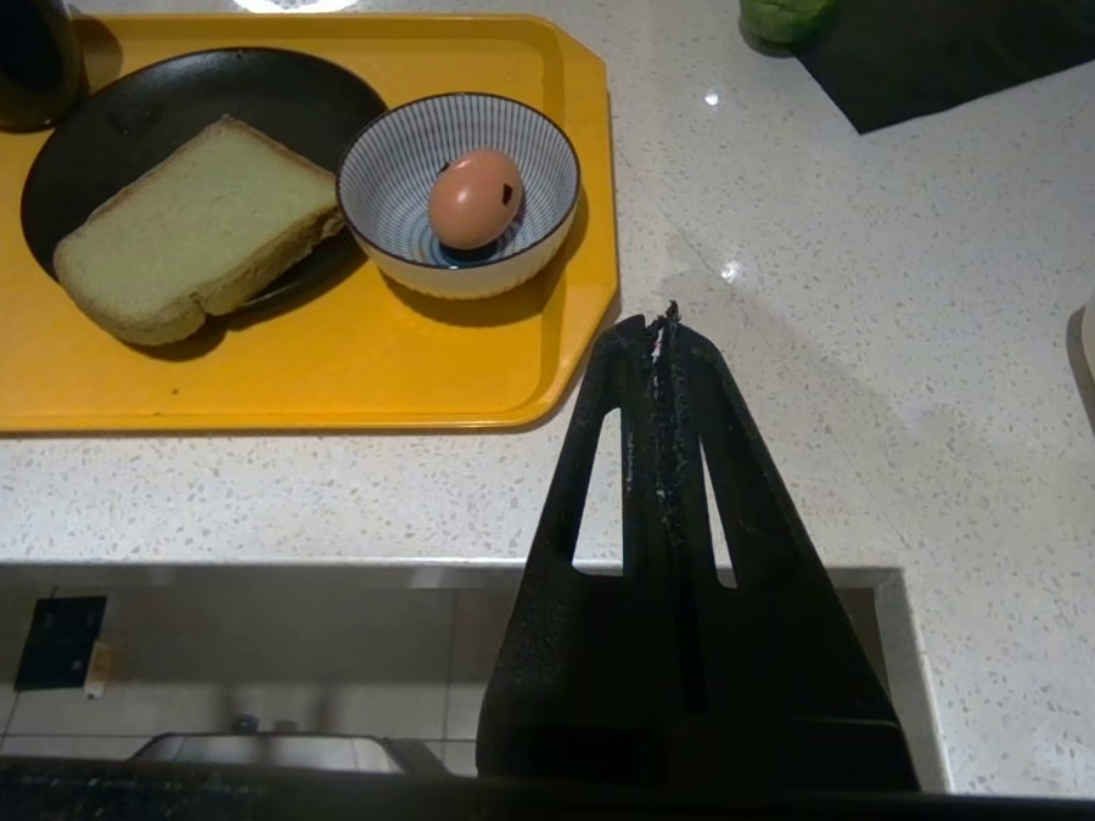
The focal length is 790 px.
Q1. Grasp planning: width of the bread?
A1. 5.1 inches

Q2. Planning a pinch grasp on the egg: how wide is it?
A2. 2.0 inches

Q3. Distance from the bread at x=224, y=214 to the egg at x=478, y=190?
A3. 5.3 inches

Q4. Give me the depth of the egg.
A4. 15.0 inches

